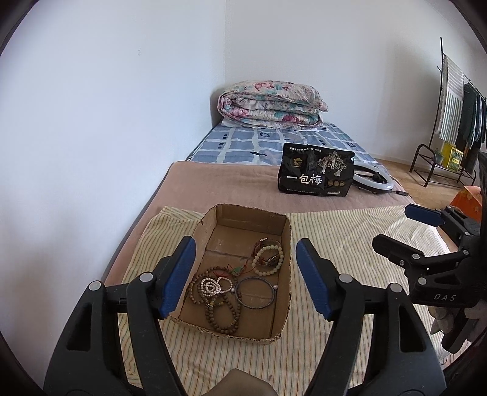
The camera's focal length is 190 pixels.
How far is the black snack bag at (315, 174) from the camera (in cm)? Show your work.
True size ≈ 14.9 cm
Endpoints: (313, 195), (318, 145)
Size in the image = √((318 - 313)² + (195 - 145)²) = 50 px
Distance from the camera = focal length · true size / size in the image = 190 · 14.9 / 50 = 56.6 cm
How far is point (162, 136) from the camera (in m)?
0.569
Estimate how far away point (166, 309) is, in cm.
6.4
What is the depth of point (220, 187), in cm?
57.7
